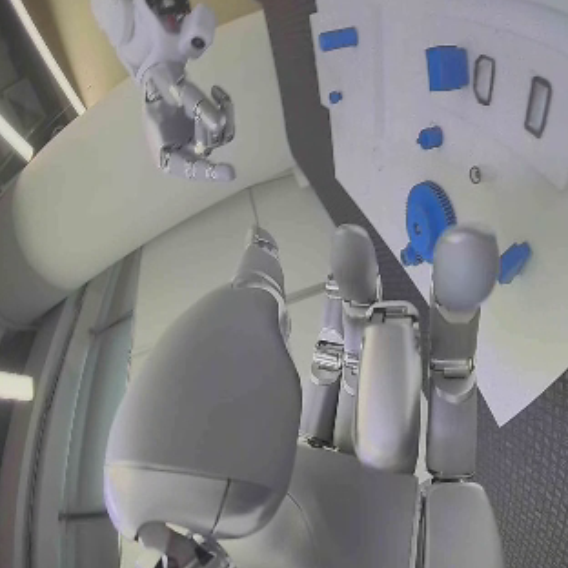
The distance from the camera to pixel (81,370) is 169.9 cm.
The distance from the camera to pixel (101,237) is 152.0 cm.
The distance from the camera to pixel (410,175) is 22.2 cm.
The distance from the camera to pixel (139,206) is 149.7 cm.
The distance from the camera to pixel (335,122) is 35.0 cm.
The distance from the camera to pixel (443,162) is 16.6 cm.
